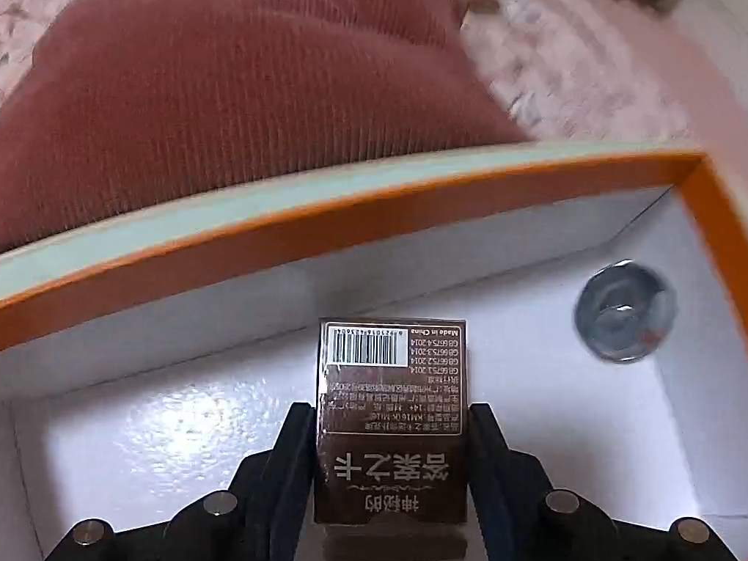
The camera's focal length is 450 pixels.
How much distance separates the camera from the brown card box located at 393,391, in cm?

11.2 cm

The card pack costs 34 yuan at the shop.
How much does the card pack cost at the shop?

The card pack costs 34 yuan.

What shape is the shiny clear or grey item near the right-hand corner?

Round, like a small disc or cup

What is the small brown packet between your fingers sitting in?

It is in a shallow white-lined box or tray with an orange rim.

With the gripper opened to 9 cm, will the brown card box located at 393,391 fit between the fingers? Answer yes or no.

Yes

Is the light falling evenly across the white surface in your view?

No, there is a bright patch of glare on the left side of it.

